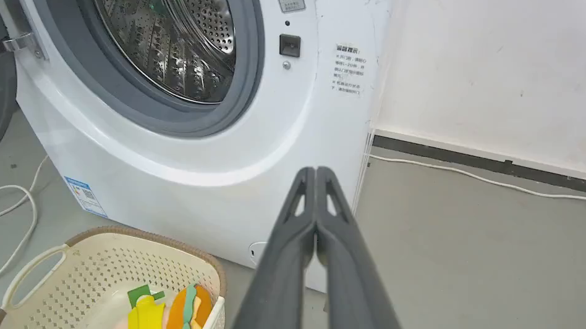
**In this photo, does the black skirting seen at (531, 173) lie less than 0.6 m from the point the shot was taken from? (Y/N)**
N

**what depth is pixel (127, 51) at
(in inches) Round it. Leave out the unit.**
21

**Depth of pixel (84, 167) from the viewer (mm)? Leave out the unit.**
600

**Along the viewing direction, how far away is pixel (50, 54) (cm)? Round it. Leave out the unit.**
46

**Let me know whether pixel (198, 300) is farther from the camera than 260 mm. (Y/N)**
Y

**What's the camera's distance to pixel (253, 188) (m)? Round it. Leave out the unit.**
0.45

